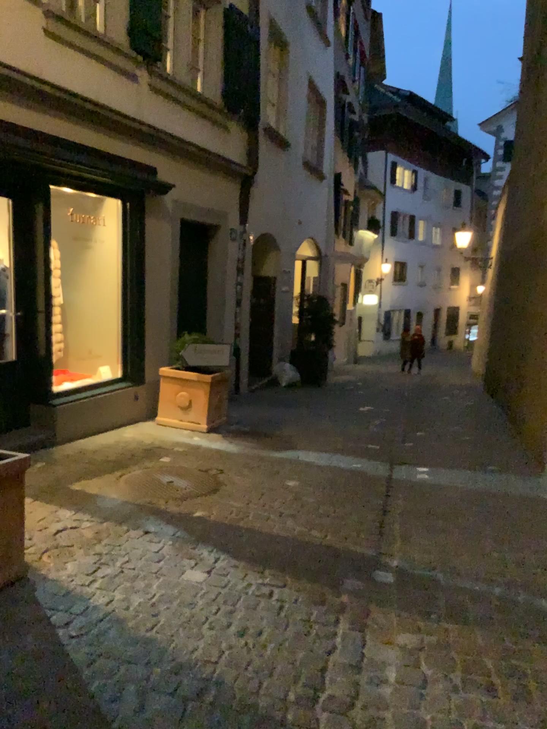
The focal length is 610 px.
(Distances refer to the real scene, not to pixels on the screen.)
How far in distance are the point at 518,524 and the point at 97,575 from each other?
8.28 ft

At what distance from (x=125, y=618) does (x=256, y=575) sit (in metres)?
0.70

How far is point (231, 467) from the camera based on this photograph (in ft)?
15.2

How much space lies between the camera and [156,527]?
3367 mm

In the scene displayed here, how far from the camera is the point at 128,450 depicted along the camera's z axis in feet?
15.9

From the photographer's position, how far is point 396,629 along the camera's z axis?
2.49 m

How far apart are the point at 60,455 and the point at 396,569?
2682mm

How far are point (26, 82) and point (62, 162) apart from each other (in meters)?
0.59

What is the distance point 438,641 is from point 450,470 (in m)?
2.60

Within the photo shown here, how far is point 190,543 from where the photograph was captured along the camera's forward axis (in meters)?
3.19

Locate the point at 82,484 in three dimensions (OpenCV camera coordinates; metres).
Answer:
(-1.23, 0.83, 3.96)

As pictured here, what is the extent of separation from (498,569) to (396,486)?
4.43 feet

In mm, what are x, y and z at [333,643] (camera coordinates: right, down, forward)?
(237, 1118, 2371)

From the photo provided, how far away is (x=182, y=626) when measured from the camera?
2396 mm

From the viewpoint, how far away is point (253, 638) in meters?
2.37

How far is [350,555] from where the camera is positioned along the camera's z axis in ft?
10.4

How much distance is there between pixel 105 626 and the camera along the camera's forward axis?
7.68 feet

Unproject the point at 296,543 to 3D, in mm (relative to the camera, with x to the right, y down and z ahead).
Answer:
(129, 1012, 3285)
